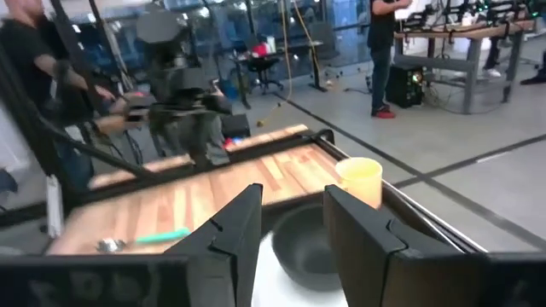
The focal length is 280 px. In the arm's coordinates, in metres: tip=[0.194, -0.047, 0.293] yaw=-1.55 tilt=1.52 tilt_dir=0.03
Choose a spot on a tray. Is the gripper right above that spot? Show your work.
Tray: pixel (293, 226)
Going straight down, the gripper lands: below the image
Error right in the image ≈ -0.020 m
Error up in the image ≈ 0.280 m
Image right, in the arm's axes = (cos(yaw), sin(yaw)) = (cos(-1.55), sin(-1.55)) = (0.021, -1.000)
Image up, in the arm's axes = (-sin(yaw), cos(yaw)) = (1.000, 0.021)
Move = error right · image right + error up · image up = -0.020 · (0.021, -1.000) + 0.280 · (1.000, 0.021) = (0.280, 0.026) m
Goal = tip + move = (0.194, -0.047) + (0.280, 0.026) = (0.474, -0.021) m
Distance to move = √(0.280² + 0.026²) = 0.281 m
Lined up (within 0.02 m)? 0.281 ≥ 0.02, so no
